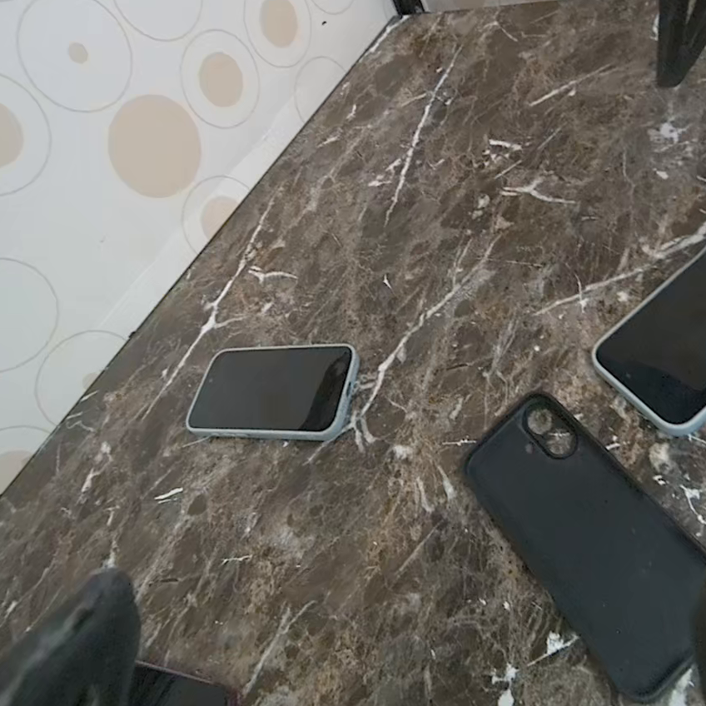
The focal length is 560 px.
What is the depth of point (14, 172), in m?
0.527
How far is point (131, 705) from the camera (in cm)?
35.0
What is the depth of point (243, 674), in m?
0.337
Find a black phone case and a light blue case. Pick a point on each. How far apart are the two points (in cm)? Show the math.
Black phone case: at (618, 566), depth ≈ 29.2 cm
Light blue case: at (668, 428), depth ≈ 31.6 cm
Difference across the image ≈ 7.2 cm
Depth difference = 31.6 − 29.2 = 2.4 cm
Distance = √(difference across the image² + depth difference²) = √(7.2² + 2.4²) = 7.6 cm
